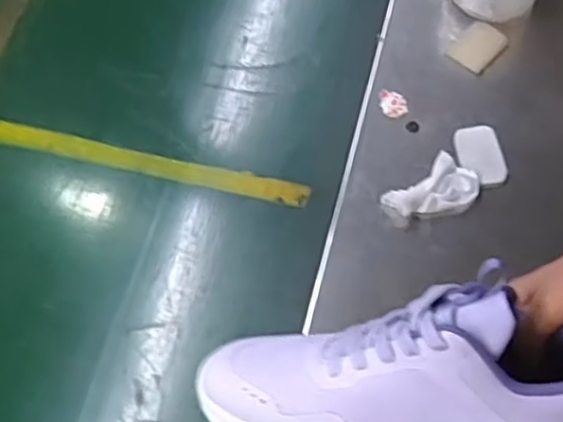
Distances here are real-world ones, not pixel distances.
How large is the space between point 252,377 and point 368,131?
285 millimetres

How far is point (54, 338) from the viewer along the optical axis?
61.6 cm

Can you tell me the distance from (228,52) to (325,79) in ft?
0.338

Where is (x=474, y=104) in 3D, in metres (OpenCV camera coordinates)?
(0.182, -0.101, 0.627)

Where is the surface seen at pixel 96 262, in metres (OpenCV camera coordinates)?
(-0.153, 0.046, 0.636)

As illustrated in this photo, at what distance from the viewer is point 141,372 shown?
0.590 m

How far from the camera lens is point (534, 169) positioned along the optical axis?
0.597 metres

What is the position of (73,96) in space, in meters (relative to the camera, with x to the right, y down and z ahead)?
(-0.190, -0.108, 0.716)

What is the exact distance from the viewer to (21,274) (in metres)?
0.643

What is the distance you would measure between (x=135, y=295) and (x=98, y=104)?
20.3 centimetres

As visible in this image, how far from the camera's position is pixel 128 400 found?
58.1 cm

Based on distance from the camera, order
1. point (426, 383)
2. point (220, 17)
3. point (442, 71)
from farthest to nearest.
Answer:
point (220, 17) → point (442, 71) → point (426, 383)

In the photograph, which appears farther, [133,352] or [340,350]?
[133,352]

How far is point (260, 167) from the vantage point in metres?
0.661

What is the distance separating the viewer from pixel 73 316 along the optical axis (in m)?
0.622

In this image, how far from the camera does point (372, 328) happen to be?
406 millimetres

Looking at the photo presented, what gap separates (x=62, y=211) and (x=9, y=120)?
0.114 metres

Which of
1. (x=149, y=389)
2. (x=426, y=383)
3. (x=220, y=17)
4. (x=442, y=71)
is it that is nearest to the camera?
(x=426, y=383)

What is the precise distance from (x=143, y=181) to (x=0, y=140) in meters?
0.136

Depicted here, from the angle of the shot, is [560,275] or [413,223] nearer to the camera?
[560,275]

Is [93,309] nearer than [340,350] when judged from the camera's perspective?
No

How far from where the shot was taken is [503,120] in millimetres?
620

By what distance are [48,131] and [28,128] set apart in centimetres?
2.0
